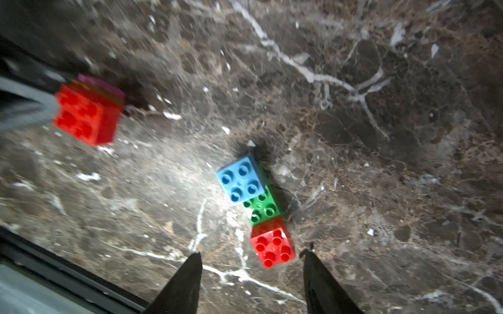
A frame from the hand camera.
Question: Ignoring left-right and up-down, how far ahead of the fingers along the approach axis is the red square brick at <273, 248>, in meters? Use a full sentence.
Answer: For the fingertips to be even with the red square brick at <273, 248>, the arm must advance 0.046 meters.

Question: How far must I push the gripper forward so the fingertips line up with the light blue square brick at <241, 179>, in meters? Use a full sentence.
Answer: To be level with the light blue square brick at <241, 179>, the gripper must still advance 0.062 meters.

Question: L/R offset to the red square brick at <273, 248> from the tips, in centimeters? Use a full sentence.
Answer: The left-right offset of the red square brick at <273, 248> with respect to the end effector is 2.1 centimeters to the right.

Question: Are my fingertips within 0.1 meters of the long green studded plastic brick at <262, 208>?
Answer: Yes.

